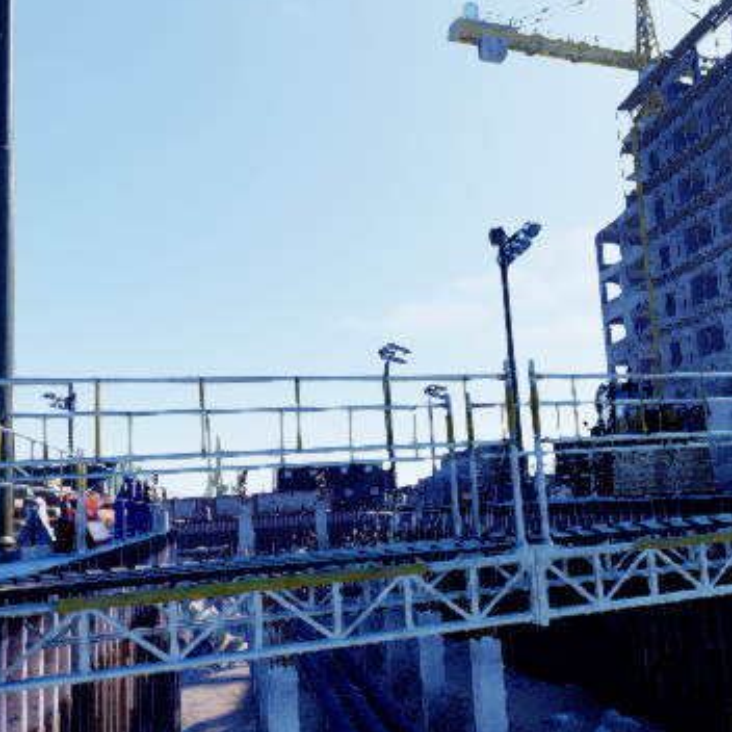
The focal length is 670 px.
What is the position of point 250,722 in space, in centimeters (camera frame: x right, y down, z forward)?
(-461, 1483, 2730)

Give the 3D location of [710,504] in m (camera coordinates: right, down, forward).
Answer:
(7.75, 3.11, 13.84)

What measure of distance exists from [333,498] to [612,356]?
31.9 metres

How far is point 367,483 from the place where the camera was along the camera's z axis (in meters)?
76.0

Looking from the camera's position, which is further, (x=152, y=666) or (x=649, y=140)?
(x=649, y=140)

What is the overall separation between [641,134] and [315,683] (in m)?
47.9

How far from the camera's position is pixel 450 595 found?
5995 mm

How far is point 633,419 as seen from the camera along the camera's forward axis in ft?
69.3

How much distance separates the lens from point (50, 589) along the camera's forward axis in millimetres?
4227

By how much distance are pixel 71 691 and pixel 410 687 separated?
22014 mm

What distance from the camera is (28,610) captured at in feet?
13.4

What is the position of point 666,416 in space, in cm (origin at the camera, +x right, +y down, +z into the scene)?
(1009, 172, 2099)

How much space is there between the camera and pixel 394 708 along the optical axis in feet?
66.4

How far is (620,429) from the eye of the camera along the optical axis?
21815mm

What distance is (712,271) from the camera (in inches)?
1914

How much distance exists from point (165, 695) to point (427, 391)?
50.5 meters

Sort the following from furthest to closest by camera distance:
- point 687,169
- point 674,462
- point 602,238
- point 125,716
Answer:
1. point 602,238
2. point 687,169
3. point 674,462
4. point 125,716

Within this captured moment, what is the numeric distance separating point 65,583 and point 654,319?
169ft

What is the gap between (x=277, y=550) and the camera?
67.9 m

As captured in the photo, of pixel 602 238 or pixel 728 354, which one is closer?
pixel 728 354

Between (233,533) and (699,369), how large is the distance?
46160 mm

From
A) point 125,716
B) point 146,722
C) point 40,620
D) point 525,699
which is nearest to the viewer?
point 40,620

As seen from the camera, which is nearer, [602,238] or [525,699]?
[525,699]
